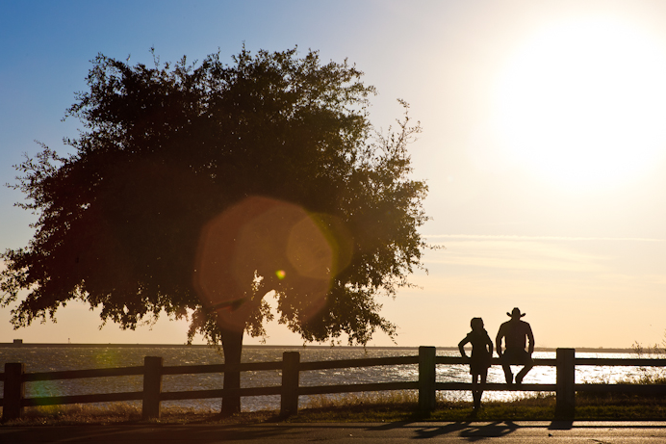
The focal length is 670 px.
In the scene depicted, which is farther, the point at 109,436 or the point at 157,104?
the point at 157,104

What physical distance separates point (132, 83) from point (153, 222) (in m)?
4.43

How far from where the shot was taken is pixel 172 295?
1701 cm

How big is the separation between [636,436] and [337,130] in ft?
38.2

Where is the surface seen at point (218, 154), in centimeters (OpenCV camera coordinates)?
(-294, -174, 1724)

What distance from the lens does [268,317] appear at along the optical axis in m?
20.6

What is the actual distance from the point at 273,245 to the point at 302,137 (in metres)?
2.97

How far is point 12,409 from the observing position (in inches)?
556

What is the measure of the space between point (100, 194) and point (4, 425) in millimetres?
5923

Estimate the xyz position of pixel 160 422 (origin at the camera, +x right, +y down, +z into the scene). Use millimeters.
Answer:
(-3462, 4013, 13413)

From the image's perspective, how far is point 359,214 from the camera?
18.3 meters

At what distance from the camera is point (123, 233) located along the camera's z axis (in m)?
16.4

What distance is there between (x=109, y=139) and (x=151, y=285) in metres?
4.36

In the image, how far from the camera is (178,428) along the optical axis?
12296 millimetres

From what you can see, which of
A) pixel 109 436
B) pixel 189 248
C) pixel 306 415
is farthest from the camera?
pixel 189 248

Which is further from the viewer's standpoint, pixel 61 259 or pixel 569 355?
pixel 61 259

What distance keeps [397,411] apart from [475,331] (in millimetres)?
2466

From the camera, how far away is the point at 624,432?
10.5 metres

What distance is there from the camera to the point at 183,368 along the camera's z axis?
13784 millimetres

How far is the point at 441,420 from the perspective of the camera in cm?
1274

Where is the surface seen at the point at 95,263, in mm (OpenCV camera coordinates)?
(-5932, 1035, 16805)

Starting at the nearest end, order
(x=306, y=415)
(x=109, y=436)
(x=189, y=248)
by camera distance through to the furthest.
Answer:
(x=109, y=436) < (x=306, y=415) < (x=189, y=248)

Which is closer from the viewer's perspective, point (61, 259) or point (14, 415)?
point (14, 415)
